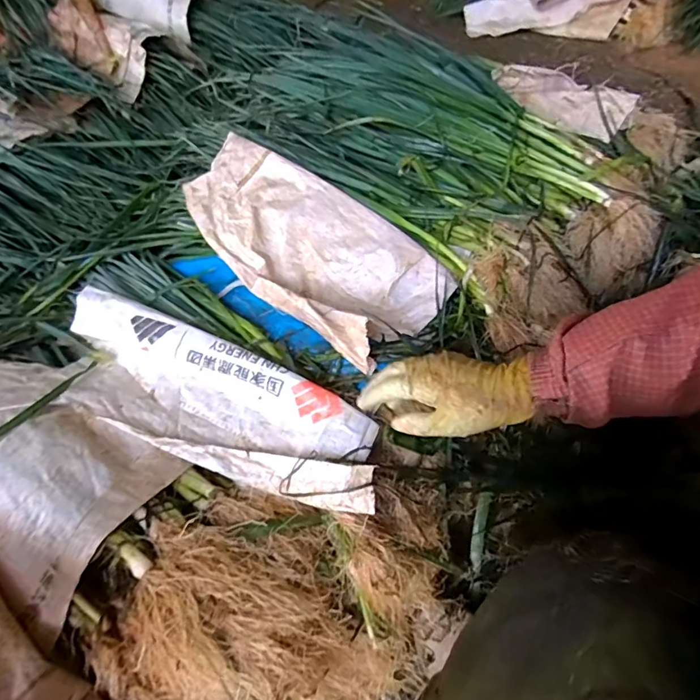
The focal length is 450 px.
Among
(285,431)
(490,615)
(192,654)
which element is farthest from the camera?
(285,431)

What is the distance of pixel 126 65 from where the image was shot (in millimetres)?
1012

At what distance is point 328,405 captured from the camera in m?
0.532

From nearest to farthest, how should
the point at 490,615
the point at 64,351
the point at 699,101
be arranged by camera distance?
the point at 490,615 < the point at 64,351 < the point at 699,101

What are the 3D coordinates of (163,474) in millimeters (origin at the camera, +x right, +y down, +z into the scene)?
(-209, 139, 507)

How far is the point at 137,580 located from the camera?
425mm

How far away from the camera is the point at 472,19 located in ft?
5.540

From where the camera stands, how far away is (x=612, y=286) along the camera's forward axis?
67.6 centimetres

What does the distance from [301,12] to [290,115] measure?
0.530m

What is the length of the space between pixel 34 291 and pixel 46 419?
0.409 meters

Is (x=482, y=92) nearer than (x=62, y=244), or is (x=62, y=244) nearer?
(x=482, y=92)

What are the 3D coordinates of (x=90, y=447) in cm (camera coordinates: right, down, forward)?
(-30.1, 11.4, 52.5)

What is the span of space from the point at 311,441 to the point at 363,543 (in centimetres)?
12.4

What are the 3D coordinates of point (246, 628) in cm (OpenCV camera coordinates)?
(-9.4, 25.1, 40.7)

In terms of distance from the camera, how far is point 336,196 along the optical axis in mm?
694

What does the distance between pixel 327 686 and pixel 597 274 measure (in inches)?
24.88

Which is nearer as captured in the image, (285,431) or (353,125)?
(285,431)

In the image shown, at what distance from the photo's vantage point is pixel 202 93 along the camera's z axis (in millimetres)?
1029

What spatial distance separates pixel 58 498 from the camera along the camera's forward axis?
467 mm

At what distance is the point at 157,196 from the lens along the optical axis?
90.3 cm

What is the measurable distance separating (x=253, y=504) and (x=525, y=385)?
1.006 ft

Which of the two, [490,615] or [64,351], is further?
[64,351]

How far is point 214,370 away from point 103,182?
0.629 m
